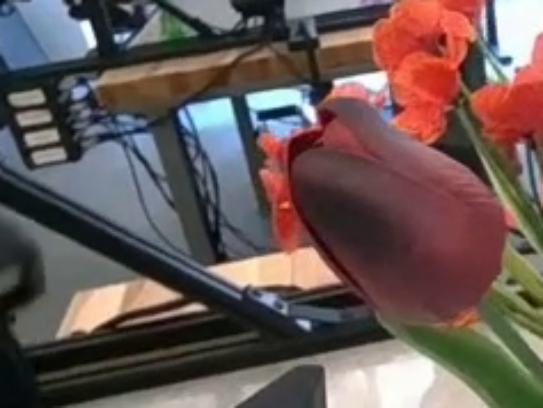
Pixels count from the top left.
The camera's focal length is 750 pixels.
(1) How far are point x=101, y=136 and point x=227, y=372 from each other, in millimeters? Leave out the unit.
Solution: 1244
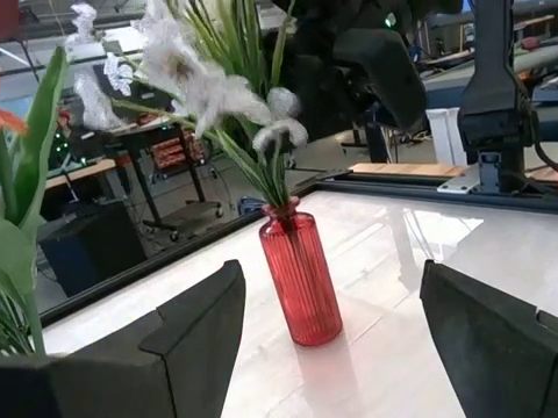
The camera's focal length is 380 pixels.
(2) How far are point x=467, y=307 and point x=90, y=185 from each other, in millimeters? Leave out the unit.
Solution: 3153
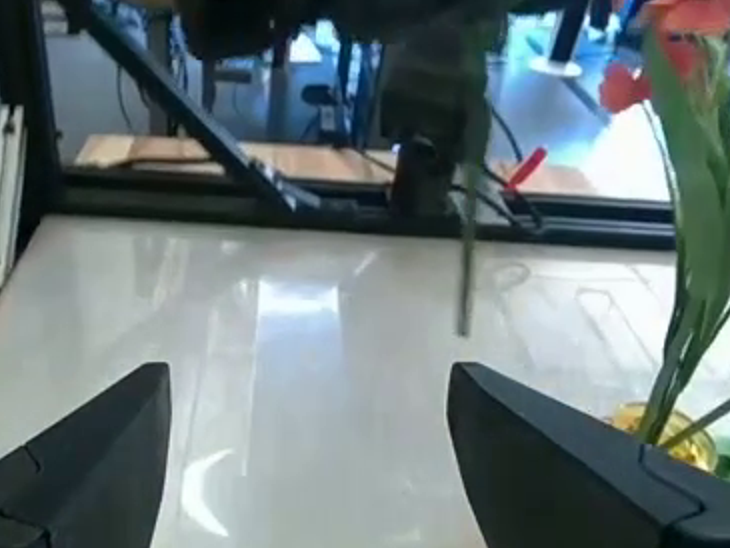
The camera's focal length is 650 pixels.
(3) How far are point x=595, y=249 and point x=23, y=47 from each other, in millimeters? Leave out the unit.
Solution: 546
